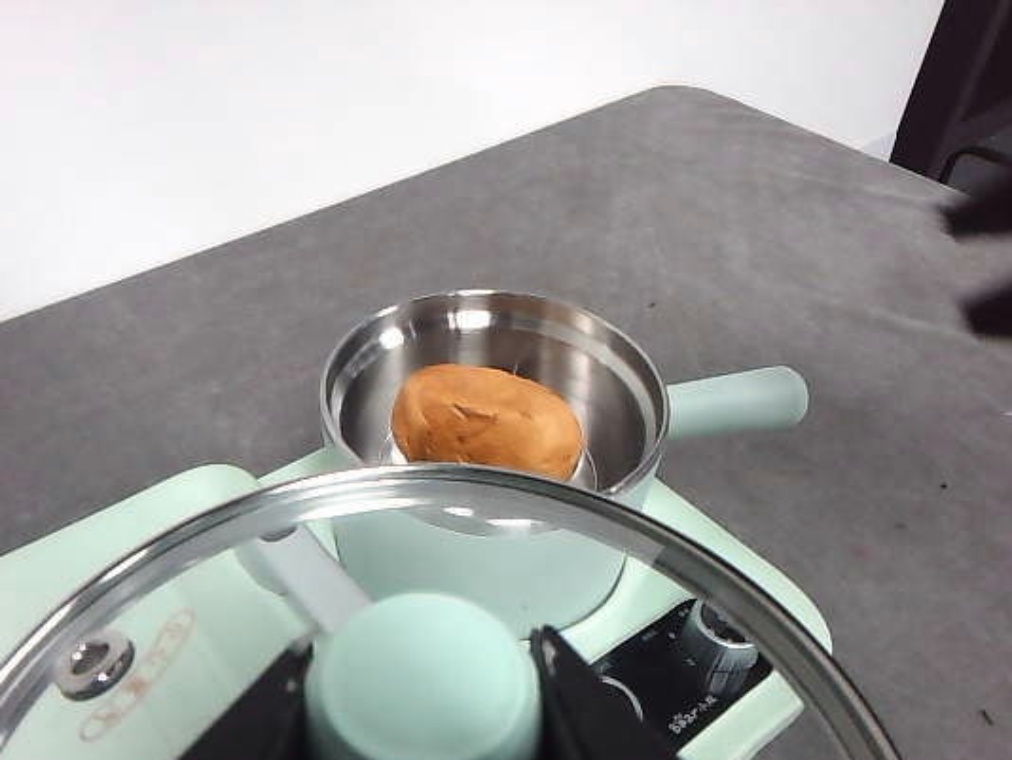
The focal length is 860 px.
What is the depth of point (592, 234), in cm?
75.6
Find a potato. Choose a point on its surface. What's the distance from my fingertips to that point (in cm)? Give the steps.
Where the fingertips would meet: at (430, 662), depth ≈ 12.3 cm
Potato: at (474, 416), depth ≈ 38.6 cm
Forward = object depth - fingertip depth = 38.6 - 12.3 = 26.3 cm
Right of the fingertips ≈ 2.2 cm
Down from the fingertips ≈ -4.7 cm
Straight-line distance = √(forward² + right² + down²) = √(26.3² + 2.2² + (-4.7)²) = 26.8 cm
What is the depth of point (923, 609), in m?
0.477
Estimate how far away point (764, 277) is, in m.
0.708
